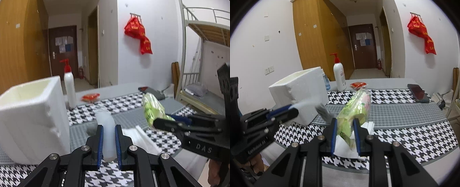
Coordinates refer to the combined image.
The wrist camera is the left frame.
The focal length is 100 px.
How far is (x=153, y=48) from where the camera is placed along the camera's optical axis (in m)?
1.639

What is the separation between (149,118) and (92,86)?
2819mm

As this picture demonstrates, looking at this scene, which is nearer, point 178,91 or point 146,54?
point 178,91

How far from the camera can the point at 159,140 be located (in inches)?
10.06

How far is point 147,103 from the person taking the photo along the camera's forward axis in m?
0.195

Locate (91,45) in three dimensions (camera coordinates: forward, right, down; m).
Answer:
(2.562, -0.601, -1.297)

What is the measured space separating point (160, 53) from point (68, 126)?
198.3 cm

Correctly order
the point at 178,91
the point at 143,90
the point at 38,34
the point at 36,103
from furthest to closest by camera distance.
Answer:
1. the point at 38,34
2. the point at 178,91
3. the point at 143,90
4. the point at 36,103

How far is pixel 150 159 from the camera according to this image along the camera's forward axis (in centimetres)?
6.8

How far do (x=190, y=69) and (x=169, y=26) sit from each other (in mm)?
1026

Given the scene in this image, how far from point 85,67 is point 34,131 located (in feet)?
11.019

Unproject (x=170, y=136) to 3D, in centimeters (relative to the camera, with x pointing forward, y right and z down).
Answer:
(26.6, 17.2, 12.4)

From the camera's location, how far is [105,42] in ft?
5.482

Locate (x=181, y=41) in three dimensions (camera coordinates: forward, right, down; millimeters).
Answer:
(1825, 1545, -1232)

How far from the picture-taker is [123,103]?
0.455m

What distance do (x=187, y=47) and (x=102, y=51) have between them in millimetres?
1825

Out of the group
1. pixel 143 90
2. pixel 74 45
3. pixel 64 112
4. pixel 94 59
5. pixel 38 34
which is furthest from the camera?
pixel 74 45

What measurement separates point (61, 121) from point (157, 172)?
0.656ft

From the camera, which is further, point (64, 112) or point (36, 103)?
point (64, 112)

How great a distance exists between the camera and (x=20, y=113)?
10.8 centimetres

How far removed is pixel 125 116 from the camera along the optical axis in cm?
36.5

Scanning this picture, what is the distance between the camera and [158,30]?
1.547 m

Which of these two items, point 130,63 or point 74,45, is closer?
point 130,63
